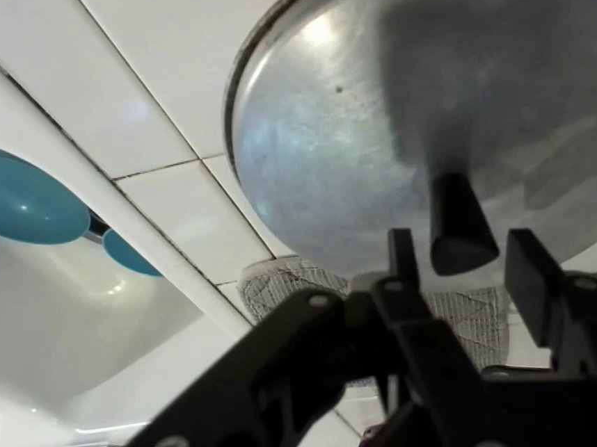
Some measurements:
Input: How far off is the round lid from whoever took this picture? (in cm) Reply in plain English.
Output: Along the camera's viewing axis, the round lid is 18.4 cm out.
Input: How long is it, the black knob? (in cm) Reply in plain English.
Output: A ruler laid along the black knob would read about 3.8 cm.
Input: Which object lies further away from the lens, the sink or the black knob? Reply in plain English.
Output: Of the sink and the black knob, the more remote from the camera is the sink.
